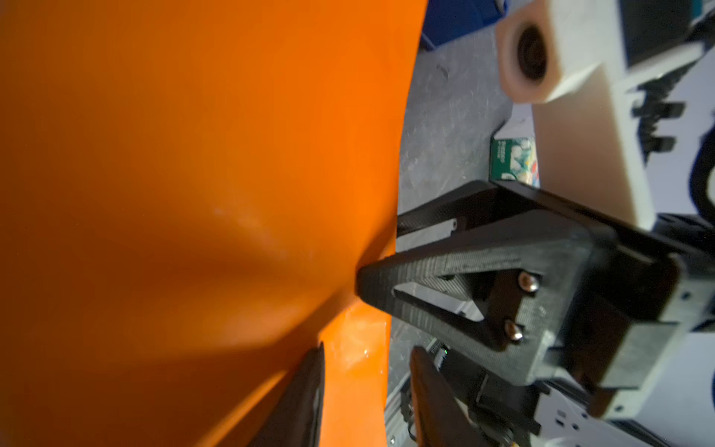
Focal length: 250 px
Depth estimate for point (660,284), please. ~3 inches
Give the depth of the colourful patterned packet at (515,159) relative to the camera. ~15 inches
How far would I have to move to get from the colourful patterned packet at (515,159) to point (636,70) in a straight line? ~13 inches
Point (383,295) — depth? ~4 inches
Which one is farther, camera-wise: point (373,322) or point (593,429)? point (593,429)
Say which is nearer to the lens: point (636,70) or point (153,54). point (153,54)
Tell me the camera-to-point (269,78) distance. ~2 inches
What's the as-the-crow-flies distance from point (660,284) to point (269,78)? ~5 inches
